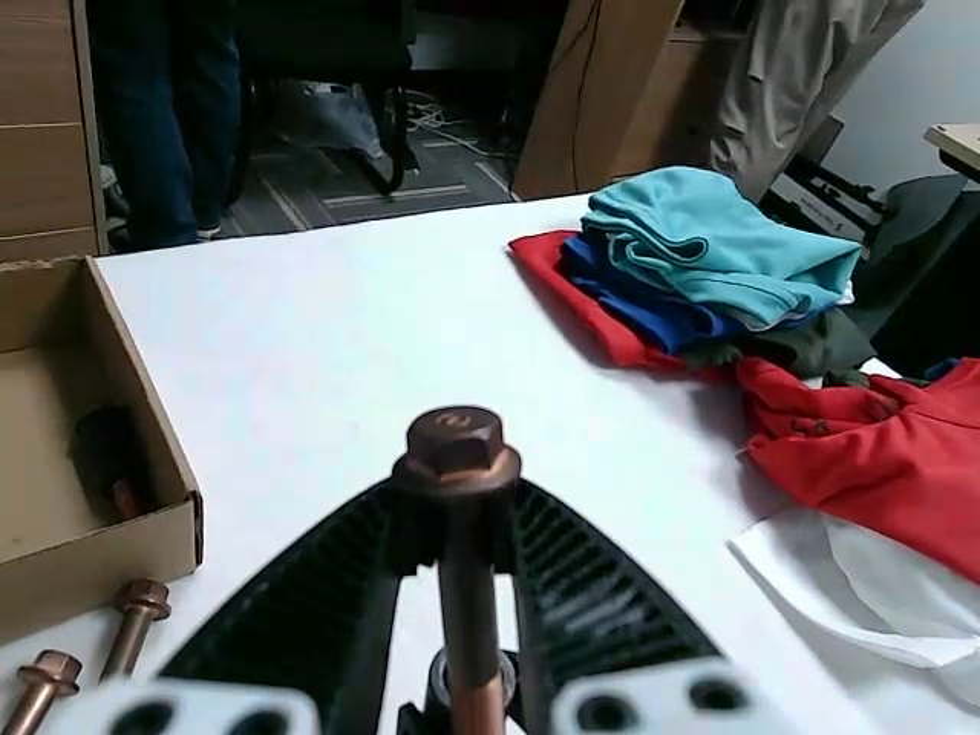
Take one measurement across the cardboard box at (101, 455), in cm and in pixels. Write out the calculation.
Actual span ~ 14.7 cm
Edge pixels: (101, 274), (101, 605)
Span in pixels = 605 - 274 = 331 px
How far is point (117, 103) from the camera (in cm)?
126.1
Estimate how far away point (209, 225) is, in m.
1.65
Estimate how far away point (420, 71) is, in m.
2.49
